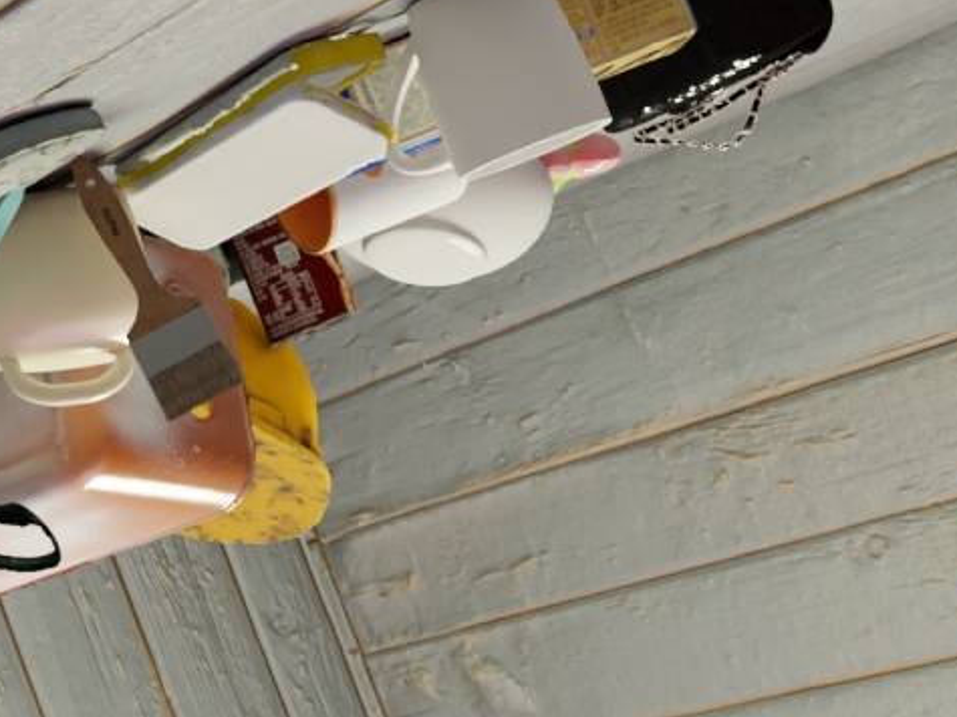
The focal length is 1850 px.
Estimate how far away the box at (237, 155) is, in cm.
97.1
